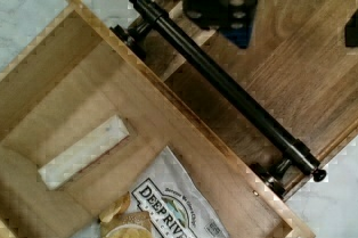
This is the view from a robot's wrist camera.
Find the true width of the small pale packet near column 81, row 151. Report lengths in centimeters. 3.0 centimeters
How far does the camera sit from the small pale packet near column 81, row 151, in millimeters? 414 millimeters
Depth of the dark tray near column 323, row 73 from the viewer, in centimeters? 45.3 centimeters
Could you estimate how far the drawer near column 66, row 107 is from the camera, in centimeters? 45.7 centimeters
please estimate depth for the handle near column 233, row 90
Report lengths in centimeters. 38.8 centimeters
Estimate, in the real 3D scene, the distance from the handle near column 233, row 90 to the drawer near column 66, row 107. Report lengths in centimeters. 22.6 centimeters
